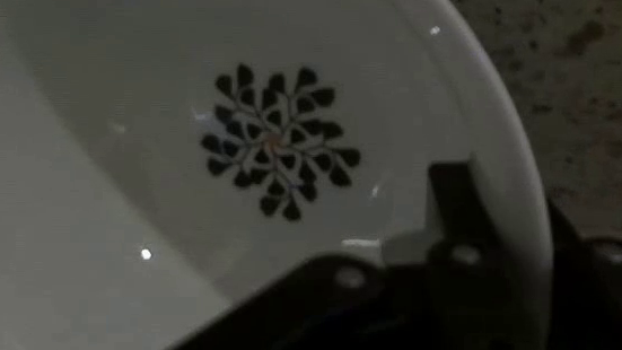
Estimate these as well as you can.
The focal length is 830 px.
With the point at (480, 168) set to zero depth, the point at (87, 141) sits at 0.07 meters.
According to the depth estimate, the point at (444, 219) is 0.14 meters from the camera.
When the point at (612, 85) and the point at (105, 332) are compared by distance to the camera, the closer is the point at (612, 85).
